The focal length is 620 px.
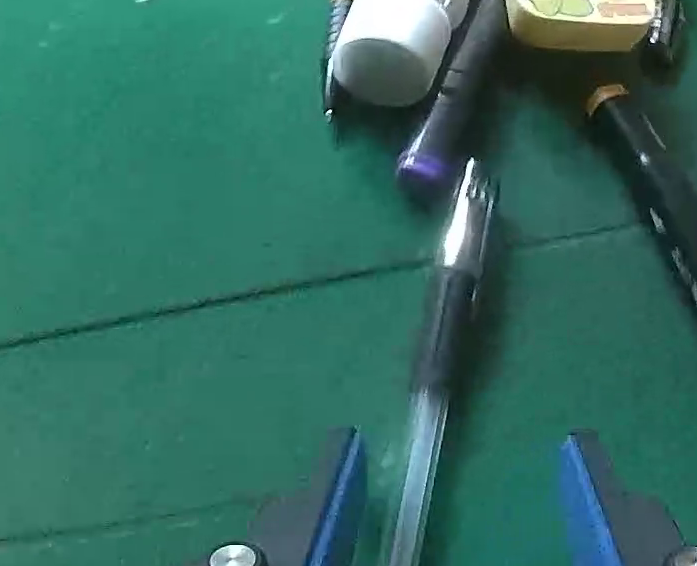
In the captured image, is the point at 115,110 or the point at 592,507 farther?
the point at 115,110

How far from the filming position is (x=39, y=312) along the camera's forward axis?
14.8 cm

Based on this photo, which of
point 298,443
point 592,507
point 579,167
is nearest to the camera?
point 592,507

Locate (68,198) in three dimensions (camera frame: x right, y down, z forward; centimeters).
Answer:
(-8.0, -2.3, 16.1)

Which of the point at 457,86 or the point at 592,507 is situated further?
the point at 457,86

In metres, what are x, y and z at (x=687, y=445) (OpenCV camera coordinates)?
(0.084, 0.042, 0.135)

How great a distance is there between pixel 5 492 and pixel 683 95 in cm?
23.7

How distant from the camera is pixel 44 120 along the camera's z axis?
171 mm

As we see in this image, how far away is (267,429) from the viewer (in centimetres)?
13.8

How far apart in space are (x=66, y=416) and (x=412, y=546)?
8.7cm

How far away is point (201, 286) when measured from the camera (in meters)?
0.153

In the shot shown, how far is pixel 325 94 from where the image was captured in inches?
6.86

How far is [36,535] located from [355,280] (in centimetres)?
10.3

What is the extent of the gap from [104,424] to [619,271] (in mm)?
137

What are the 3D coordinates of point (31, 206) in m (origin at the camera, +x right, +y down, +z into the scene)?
(-0.092, -0.021, 0.159)

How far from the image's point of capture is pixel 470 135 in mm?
172

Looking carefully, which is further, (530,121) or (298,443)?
(530,121)

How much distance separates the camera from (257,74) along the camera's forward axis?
180mm

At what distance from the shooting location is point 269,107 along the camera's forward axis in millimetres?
175

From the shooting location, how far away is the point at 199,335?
0.147 metres

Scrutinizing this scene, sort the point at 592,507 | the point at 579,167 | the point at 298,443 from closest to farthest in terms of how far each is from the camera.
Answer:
the point at 592,507, the point at 298,443, the point at 579,167

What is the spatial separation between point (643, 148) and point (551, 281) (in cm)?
5.3

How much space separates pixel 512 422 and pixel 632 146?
0.294 feet
